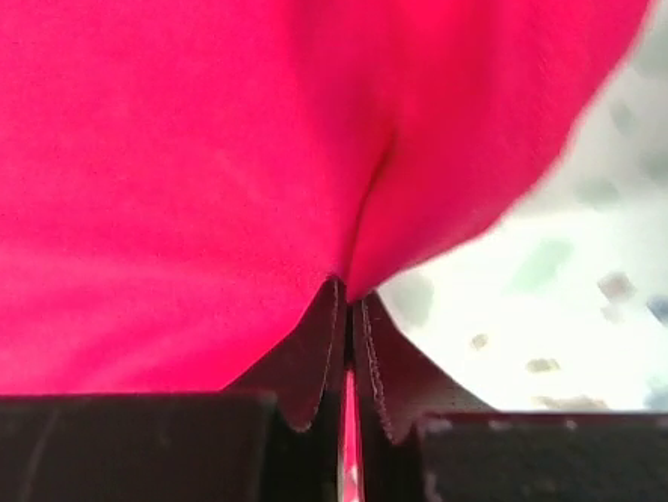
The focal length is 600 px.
Estimate depth: the spot at pixel (355, 235). Report lengths in centimetres. Answer: 15.5 cm
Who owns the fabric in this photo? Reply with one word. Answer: Unknown
which of the spot at pixel (263, 469) and the spot at pixel (20, 252) does the camera see from farther away Answer: the spot at pixel (20, 252)
Range to the spot at pixel (349, 157) (centimetres)? Answer: 14.2 cm
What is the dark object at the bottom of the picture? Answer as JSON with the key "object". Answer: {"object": "gripper"}
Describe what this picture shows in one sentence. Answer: A dark two-fingered gripper is pinching a bright pinkish-red piece of fabric, with a pale, spotted surface visible on the right.
Range to the pink fabric at (165, 80) (centimetres)? Answer: 13.3 cm
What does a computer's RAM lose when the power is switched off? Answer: The data stored in it
